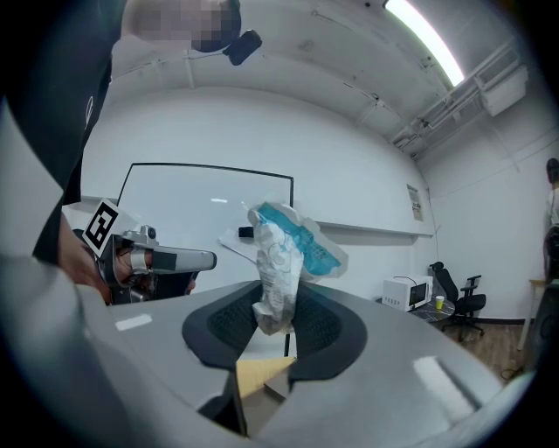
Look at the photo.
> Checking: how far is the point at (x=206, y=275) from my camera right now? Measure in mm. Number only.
618
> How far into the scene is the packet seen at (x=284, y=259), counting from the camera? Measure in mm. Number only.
97
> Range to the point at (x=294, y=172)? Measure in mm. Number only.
1079
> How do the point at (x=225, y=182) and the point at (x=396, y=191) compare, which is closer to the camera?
point at (x=225, y=182)
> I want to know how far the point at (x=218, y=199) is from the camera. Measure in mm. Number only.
716
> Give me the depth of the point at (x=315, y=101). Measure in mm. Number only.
1397
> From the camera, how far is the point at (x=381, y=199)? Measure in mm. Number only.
1287
